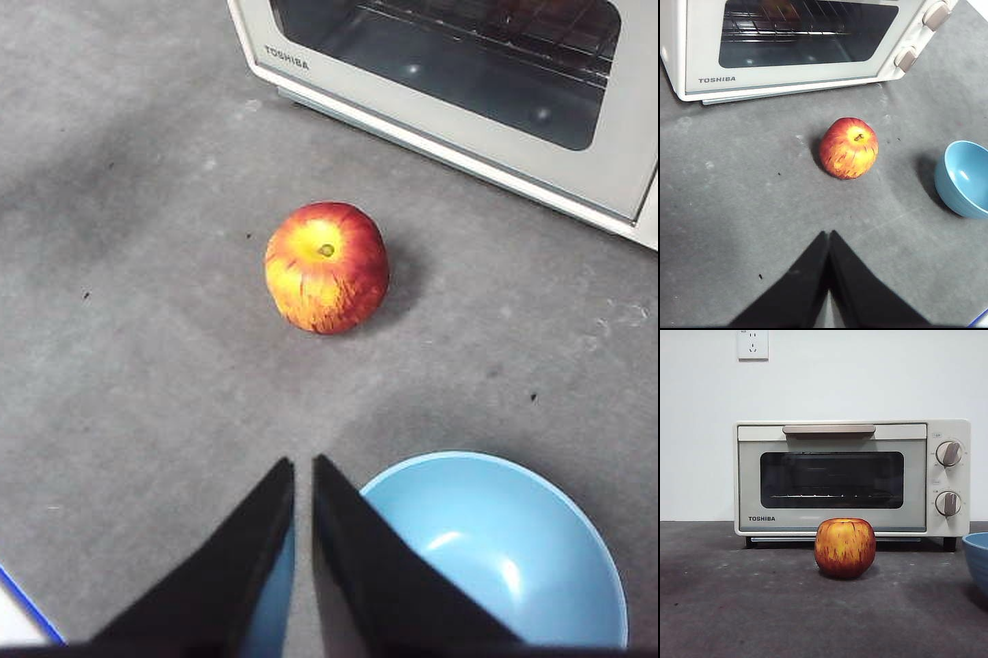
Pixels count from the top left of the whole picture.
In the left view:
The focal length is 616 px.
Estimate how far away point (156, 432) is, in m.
0.376
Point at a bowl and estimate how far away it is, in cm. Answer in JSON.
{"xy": [495, 548], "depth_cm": 30.4}
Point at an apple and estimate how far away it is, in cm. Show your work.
Position in the image: (327, 268)
Edge pixels: (313, 203), (339, 332)
Apparent size = √((339 − 313)² + (332 − 203)²) = 132 px
Physical size ≈ 7.6 cm
Depth = focal length × physical size ÷ apparent size = 616 × 7.6 ÷ 132 = 35.5 cm
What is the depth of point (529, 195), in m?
0.377
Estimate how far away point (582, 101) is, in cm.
30.4
